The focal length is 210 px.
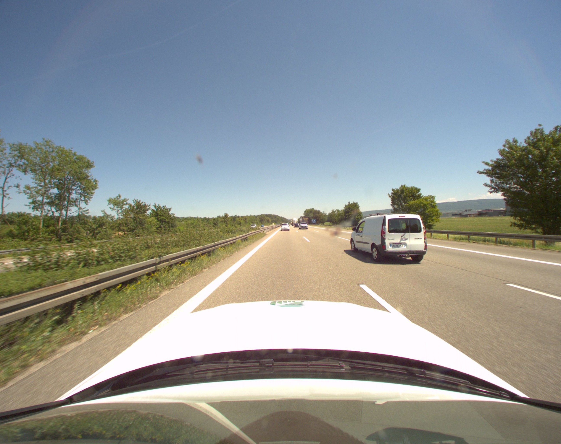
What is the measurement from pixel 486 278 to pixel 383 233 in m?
2.85

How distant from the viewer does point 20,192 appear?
23.9 metres

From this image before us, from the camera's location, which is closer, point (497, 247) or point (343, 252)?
point (343, 252)

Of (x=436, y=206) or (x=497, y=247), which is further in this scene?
(x=436, y=206)

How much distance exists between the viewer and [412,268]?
6.71 meters

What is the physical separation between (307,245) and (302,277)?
815 centimetres

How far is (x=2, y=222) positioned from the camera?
19222mm

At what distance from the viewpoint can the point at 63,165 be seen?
2375 centimetres

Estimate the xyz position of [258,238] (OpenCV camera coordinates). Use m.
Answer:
(-2.49, 1.73, 20.37)

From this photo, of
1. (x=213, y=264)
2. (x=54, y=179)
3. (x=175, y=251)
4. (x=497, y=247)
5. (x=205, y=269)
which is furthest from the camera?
(x=54, y=179)

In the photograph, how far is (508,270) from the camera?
625cm

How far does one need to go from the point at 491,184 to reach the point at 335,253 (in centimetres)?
1826

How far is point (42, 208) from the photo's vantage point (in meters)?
22.8

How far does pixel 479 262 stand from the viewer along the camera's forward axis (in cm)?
752

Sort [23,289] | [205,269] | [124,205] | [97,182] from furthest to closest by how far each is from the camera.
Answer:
1. [124,205]
2. [97,182]
3. [205,269]
4. [23,289]

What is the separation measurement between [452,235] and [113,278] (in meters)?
24.2

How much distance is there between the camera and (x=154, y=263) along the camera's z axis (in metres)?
5.22

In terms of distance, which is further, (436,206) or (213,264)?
(436,206)

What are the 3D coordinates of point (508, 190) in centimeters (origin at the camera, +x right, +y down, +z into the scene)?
(1683, -223, 1575)

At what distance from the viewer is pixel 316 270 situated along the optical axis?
22.1 ft

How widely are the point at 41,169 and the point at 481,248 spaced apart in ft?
131

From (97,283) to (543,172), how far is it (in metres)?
23.6

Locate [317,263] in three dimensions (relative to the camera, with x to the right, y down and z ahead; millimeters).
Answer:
(1233, 1564, 7838)
